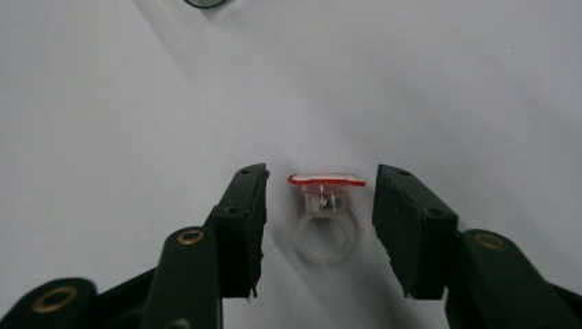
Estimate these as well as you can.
| distance camera to the surface at [260, 225] | 84 mm |
| camera depth of the surface at [559, 239] | 100 mm |
| the surface at [260, 225]–the surface at [470, 39] distance | 118 mm |
